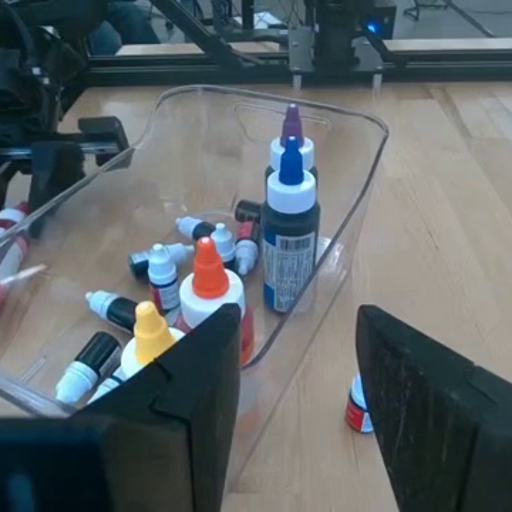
Q1. If someone wrongly assumed the small bottle located at 212,289 and the white cap located at 162,268 were equally far from the camera, would they underestimate or overestimate how big the white cap located at 162,268 is compared with the small bottle located at 212,289?
A1. underestimate

Q2. If the arm drove the camera straight at either of the small bottle located at 212,289 or the white cap located at 162,268 at the same speed, which would leave more time to stop before impact?
A2. the white cap

